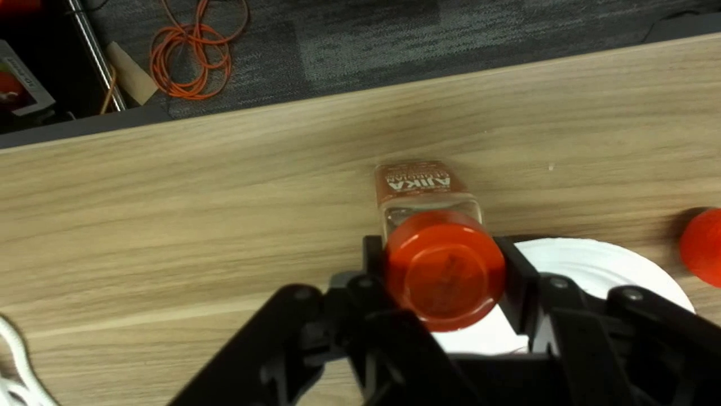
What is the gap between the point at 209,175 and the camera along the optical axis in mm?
250

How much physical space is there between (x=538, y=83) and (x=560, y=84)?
12 millimetres

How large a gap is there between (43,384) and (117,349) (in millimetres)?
70

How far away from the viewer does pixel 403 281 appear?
14.5cm

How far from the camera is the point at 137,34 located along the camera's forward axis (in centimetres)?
124.1

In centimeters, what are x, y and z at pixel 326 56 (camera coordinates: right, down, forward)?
(-10.9, -45.2, 125.5)

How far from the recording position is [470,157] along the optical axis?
0.24 metres

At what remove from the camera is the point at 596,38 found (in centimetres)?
121.6

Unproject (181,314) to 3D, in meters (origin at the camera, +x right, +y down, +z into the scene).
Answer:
(-0.124, 0.075, 0.283)

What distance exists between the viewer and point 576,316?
0.331 ft

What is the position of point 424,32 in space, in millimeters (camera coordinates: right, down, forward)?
(185, -511, 1226)

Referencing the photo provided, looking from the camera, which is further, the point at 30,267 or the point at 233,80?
the point at 233,80

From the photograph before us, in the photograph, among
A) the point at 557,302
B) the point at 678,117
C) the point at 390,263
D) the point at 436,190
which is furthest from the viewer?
the point at 678,117

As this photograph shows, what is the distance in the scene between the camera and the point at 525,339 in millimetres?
282

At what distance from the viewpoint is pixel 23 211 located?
26.0 centimetres

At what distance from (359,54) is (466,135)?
109.7 cm

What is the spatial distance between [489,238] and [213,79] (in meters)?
1.31

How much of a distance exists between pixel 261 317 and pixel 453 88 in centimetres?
17.4

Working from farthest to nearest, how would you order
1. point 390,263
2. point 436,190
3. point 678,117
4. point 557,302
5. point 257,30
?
1. point 257,30
2. point 678,117
3. point 436,190
4. point 390,263
5. point 557,302

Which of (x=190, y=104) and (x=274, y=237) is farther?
(x=190, y=104)

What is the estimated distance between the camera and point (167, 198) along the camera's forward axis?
25.5cm

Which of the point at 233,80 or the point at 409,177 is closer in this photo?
the point at 409,177

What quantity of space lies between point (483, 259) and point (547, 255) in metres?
0.12
